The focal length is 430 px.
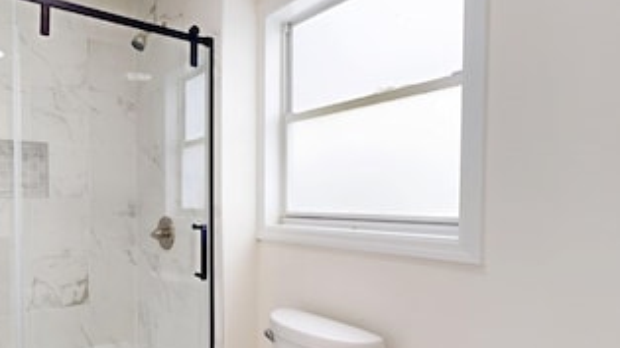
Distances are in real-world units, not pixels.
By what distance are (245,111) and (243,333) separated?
939 millimetres

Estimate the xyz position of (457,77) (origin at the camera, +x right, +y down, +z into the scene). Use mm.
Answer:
(376, -260, 1365)

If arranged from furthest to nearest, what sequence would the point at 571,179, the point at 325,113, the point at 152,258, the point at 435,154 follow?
the point at 152,258
the point at 325,113
the point at 435,154
the point at 571,179

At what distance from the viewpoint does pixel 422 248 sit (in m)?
1.28

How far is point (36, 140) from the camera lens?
1868 millimetres

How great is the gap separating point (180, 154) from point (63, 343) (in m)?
1.13

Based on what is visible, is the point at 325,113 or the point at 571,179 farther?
the point at 325,113

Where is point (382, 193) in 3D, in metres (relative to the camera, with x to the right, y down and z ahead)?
(0.21, 0.08, 1.54)

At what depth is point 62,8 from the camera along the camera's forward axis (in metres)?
1.50

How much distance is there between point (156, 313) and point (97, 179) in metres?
0.78

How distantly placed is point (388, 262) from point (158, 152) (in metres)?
1.30

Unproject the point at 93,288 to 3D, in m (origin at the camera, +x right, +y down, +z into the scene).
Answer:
(-1.17, 0.61, 2.04)

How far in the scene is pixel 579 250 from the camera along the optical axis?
1.08 metres

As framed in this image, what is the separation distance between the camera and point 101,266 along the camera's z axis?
6.80 ft

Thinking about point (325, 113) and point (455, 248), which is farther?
point (325, 113)

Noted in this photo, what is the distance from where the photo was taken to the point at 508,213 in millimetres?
1175

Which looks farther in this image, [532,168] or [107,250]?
[107,250]

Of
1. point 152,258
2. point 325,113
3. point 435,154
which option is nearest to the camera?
point 435,154

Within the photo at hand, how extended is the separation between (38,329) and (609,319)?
2.11 meters

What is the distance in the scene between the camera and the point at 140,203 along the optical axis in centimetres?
214

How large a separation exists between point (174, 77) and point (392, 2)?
0.98 m

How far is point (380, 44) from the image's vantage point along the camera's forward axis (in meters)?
1.59

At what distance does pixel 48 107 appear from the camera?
1.92m
